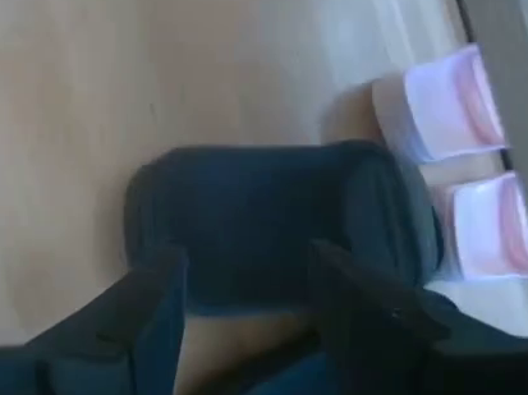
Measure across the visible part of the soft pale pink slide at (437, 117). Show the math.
Real size ~ 7.1 cm
Opposite edges: (422, 65), (449, 156)
Size in pixels = sqrt((449 - 422)**2 + (156 - 65)**2) = 95 px
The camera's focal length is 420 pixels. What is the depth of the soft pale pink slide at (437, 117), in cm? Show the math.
Depth = focal length * real size / size in pixels = 420 * 7.1 / 95 = 31.4 cm
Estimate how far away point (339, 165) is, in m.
0.240
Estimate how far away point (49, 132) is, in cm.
17.2
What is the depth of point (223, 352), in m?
0.205
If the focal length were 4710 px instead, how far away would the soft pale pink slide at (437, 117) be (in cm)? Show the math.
Depth = focal length * real size / size in pixels = 4710 * 7.1 / 95 = 352.0 cm
